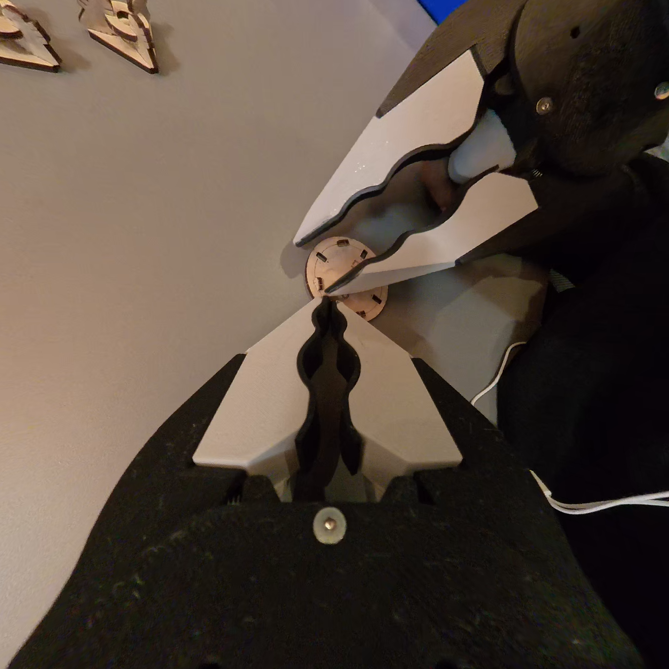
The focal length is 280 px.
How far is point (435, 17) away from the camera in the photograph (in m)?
0.268

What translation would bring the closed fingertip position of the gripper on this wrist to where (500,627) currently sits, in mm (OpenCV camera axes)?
(23, 56, -113)

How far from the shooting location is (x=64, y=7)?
0.129 meters

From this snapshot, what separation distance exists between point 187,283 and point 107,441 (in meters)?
0.069

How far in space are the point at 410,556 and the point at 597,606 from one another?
3.0cm

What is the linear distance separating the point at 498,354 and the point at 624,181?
161 mm

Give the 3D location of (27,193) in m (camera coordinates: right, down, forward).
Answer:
(-0.119, -0.055, 0.109)

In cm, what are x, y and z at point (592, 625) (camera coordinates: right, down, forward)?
(3.9, 4.4, 4.2)

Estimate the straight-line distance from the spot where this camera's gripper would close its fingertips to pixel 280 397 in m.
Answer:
0.080

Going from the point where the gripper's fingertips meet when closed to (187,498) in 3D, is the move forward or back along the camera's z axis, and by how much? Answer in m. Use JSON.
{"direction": "back", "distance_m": 0.095}

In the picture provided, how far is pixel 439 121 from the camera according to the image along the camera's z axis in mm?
116

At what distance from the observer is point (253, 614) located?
41 mm

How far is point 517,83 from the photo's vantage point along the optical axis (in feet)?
0.360

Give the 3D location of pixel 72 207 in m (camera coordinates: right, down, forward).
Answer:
(-0.107, -0.052, 0.115)

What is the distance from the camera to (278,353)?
0.317 feet

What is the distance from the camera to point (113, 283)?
0.378 feet

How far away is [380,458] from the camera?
0.222 feet

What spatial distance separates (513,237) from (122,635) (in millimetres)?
165

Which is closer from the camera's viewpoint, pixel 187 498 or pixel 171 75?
pixel 187 498

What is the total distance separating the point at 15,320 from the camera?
10.0 centimetres

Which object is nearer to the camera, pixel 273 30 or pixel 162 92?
pixel 162 92

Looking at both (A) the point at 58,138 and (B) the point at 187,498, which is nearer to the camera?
(B) the point at 187,498

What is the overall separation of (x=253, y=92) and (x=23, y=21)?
3.72 inches

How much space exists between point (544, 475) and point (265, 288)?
19.6 centimetres

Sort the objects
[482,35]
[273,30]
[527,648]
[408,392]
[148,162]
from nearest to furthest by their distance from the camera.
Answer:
[527,648]
[408,392]
[482,35]
[148,162]
[273,30]

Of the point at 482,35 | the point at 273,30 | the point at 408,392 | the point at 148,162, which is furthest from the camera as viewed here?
the point at 273,30

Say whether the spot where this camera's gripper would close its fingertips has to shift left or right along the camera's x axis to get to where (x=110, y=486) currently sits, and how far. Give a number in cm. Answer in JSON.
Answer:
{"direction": "left", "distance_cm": 8.1}
